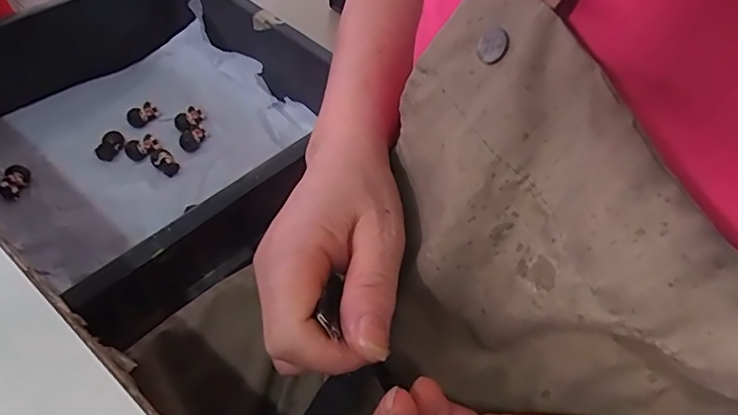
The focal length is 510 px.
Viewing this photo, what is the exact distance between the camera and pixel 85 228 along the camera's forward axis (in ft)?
1.899

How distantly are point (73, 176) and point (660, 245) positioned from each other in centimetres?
64.7

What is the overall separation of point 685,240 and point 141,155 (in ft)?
2.067

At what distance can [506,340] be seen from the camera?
224 millimetres

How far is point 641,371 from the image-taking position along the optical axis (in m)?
0.213

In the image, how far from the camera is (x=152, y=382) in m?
0.363

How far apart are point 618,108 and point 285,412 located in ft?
1.001

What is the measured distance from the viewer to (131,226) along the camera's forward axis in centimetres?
58.5

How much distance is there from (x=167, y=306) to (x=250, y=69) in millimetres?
349

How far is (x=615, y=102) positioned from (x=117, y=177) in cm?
60.1

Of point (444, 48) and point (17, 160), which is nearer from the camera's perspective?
point (444, 48)

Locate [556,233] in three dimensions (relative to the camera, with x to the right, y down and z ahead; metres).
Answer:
(0.068, 0.010, 0.184)

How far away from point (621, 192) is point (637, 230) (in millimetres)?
12

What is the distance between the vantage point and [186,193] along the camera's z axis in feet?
2.020

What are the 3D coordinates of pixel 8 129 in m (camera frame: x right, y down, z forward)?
(-0.458, -0.100, 0.654)

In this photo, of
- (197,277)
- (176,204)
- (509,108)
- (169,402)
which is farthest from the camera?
(176,204)

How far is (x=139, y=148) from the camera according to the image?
64.4cm

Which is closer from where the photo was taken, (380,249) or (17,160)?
(380,249)

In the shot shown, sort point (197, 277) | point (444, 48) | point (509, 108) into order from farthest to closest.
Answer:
point (197, 277) → point (444, 48) → point (509, 108)

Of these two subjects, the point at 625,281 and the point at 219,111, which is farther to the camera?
the point at 219,111

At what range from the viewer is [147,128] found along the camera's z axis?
2.192 feet

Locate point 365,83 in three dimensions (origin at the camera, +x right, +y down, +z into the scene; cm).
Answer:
(-0.2, -6.9, 28.6)

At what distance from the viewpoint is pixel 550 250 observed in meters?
0.187
